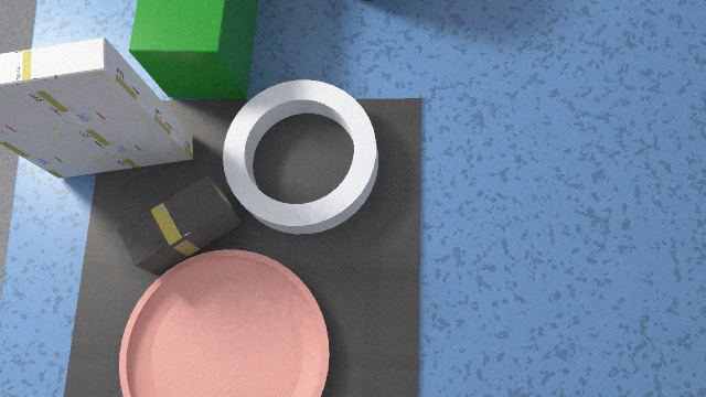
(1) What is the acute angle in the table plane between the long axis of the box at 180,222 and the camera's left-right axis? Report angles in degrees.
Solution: ~32°
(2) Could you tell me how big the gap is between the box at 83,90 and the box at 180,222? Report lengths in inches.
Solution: ~1.3 inches
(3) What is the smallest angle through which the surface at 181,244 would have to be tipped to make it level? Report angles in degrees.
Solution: ~89°
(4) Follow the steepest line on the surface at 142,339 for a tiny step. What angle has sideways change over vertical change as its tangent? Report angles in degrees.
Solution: ~69°
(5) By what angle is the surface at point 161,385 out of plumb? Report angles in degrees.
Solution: ~90°
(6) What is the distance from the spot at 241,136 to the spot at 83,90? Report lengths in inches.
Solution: ~4.7 inches
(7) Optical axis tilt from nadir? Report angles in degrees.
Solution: ~17°
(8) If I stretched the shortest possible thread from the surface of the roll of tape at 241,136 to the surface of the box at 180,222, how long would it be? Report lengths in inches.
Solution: ~0.3 inches
